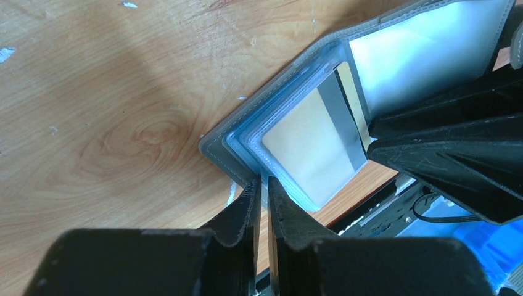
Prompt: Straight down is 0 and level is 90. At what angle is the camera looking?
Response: 46 deg

